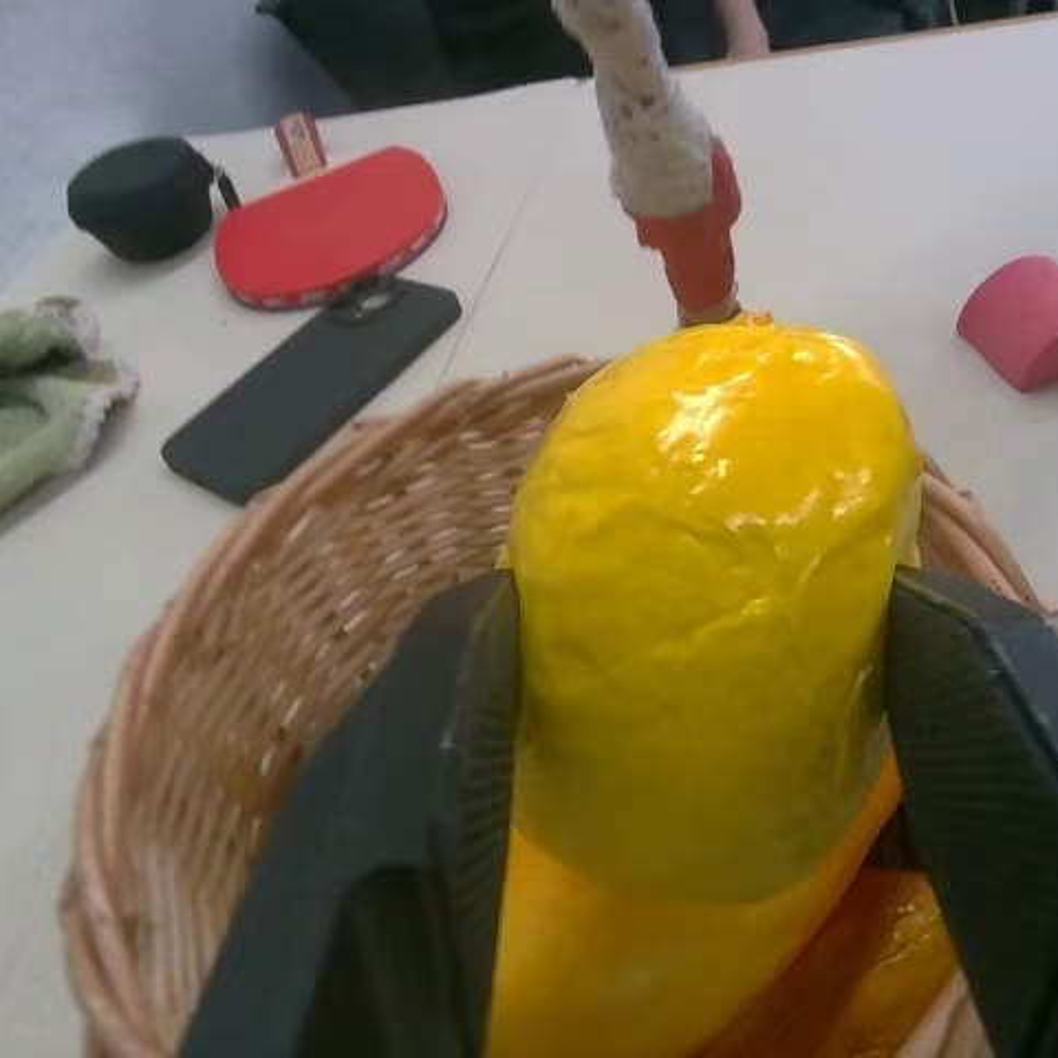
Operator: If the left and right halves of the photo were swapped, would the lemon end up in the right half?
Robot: no
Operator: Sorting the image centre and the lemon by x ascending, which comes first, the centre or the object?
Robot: the centre
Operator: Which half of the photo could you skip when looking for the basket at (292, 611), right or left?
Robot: right
